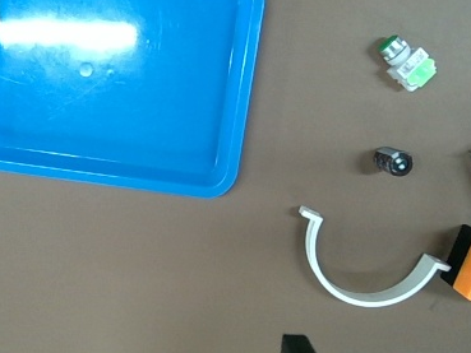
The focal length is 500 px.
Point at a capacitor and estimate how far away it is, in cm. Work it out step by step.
Location: (392, 162)
Opposite edges: (372, 156), (412, 166)
Size in pixels = √((412 − 372)² + (166 − 156)²) = 41 px
Real size ≈ 4.5 cm
Depth = focal length × real size ÷ size in pixels = 500 × 4.5 ÷ 41 = 54.9 cm
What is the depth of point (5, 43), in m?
0.59
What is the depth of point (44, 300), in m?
0.65
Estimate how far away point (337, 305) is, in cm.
64.1
